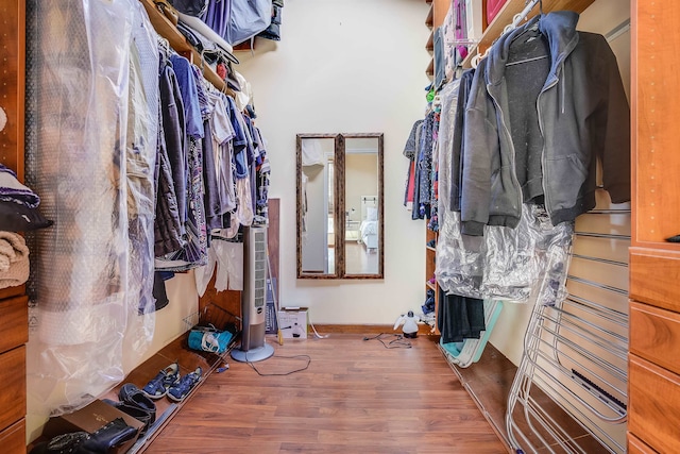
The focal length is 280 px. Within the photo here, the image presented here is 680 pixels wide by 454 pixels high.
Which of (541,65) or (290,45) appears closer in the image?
(541,65)

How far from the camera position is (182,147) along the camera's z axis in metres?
1.10

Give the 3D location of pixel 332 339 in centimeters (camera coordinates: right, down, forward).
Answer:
(-7, 95, 240)

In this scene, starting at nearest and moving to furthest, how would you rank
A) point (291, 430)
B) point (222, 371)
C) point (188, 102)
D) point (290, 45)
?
point (188, 102), point (291, 430), point (222, 371), point (290, 45)

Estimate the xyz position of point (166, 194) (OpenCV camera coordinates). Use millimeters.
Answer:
(-607, -115, 995)

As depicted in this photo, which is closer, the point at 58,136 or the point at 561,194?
the point at 58,136

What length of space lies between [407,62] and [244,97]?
4.95 feet

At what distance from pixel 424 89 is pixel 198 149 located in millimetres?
2068

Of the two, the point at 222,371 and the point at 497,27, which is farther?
the point at 222,371

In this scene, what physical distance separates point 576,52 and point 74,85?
4.81 feet

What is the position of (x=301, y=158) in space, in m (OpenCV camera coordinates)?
(-0.35, -0.61, 2.56)

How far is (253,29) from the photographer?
7.68 ft

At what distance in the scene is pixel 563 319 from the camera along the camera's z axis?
1236 mm

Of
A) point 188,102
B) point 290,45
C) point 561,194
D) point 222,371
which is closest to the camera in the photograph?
point 561,194

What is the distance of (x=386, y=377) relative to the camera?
5.97 feet

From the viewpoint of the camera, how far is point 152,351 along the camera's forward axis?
6.04ft

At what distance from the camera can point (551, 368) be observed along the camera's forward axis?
138 centimetres

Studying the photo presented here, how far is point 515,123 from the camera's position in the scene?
105cm

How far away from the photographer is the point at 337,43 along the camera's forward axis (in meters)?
2.58

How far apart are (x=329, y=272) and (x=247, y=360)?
3.14 ft

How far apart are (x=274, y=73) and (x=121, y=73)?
2085mm

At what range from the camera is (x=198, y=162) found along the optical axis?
1.21 m

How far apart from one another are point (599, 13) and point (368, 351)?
225 centimetres
